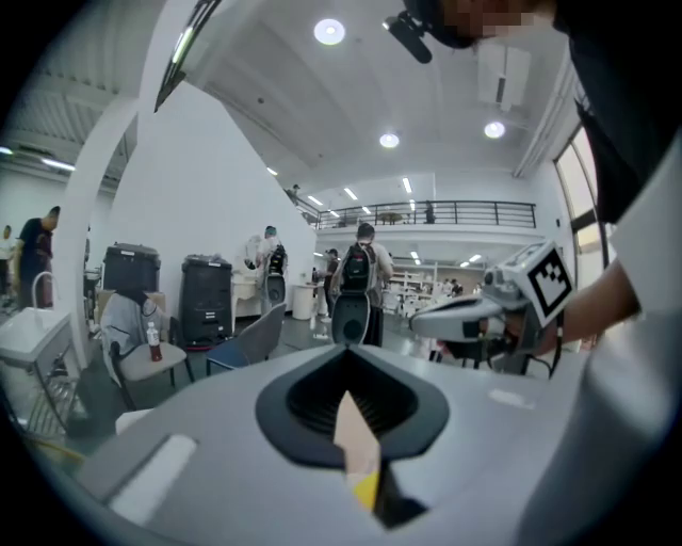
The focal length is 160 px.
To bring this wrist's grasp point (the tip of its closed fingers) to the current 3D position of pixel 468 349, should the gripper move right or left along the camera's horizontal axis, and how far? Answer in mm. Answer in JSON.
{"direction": "right", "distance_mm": 158}

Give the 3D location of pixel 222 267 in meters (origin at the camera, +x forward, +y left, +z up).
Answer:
(1.569, 1.368, -0.008)

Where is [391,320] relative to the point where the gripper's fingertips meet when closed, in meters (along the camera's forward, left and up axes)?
(4.036, -1.322, -1.422)

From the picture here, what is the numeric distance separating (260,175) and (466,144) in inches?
251.49

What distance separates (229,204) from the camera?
2.168 meters

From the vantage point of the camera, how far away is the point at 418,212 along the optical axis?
4927mm

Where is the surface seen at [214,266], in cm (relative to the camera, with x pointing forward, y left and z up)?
(148.0, 139.8, 0.4)

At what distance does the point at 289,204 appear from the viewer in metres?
3.369

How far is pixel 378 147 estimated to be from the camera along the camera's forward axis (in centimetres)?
508.0

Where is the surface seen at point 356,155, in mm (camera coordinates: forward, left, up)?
(5602, -539, 4415)

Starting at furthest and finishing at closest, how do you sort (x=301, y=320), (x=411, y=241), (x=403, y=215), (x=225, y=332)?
(x=403, y=215) > (x=411, y=241) > (x=301, y=320) > (x=225, y=332)

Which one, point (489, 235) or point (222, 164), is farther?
point (489, 235)

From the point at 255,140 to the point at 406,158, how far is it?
5.972 meters

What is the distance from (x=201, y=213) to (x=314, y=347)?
2536 millimetres

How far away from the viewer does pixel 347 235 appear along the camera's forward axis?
5859mm

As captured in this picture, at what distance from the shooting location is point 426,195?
24.608 feet

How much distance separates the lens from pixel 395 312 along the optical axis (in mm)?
4856

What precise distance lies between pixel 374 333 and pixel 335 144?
21.409 feet

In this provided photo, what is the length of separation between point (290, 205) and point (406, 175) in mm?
5263

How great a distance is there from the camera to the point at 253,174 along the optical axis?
246.2 cm

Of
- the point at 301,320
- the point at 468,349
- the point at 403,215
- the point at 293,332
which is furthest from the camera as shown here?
the point at 403,215

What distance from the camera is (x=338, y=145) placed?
526.7 centimetres

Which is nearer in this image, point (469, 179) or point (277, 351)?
point (277, 351)

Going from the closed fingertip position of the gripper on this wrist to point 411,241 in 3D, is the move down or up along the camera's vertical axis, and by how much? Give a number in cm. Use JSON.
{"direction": "up", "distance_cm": 87.9}

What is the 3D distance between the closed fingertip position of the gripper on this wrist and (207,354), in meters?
1.246

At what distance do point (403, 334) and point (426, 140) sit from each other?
19.971 feet

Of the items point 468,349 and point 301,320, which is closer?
point 468,349
